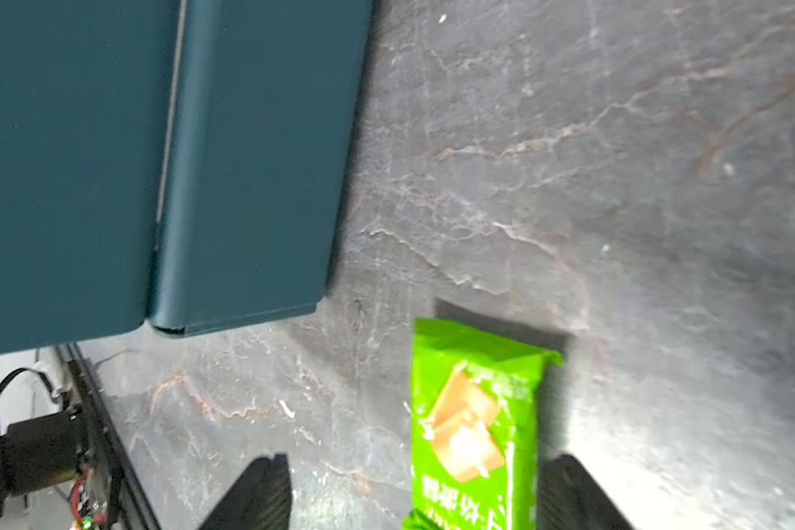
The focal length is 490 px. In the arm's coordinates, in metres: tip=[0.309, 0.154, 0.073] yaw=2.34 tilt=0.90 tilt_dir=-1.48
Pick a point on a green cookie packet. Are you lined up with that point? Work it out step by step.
Green cookie packet: pixel (478, 374)
Where the gripper would land, going straight down: (576, 396)
Offset right in the picture ≈ -0.024 m
Offset up in the picture ≈ 0.004 m
Picture right, in the arm's axes = (cos(yaw), sin(yaw)) = (cos(2.34), sin(2.34)) = (-0.696, 0.718)
Picture up, in the arm's axes = (-sin(yaw), cos(yaw)) = (-0.718, -0.696)
Move = offset right × picture right + offset up × picture up = -0.024 × (-0.696, 0.718) + 0.004 × (-0.718, -0.696) = (0.014, -0.020) m
Goal = tip + move = (0.309, 0.154) + (0.014, -0.020) = (0.323, 0.134) m
Distance to move = √(0.014² + (-0.020)²) = 0.024 m
Lined up (within 0.02 m)? 0.024 ≥ 0.02, so no
